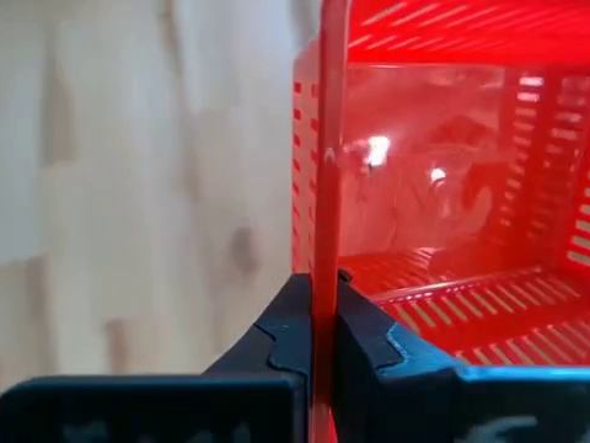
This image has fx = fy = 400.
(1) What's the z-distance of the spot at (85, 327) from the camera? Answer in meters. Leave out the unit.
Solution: 0.293
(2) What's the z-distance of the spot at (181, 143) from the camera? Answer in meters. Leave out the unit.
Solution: 0.301
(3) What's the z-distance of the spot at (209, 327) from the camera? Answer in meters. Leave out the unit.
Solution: 0.290
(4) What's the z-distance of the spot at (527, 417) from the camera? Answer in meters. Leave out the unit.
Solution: 0.037
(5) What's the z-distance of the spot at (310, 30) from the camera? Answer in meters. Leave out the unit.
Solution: 0.305
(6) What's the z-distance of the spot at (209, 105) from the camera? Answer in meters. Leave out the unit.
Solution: 0.303
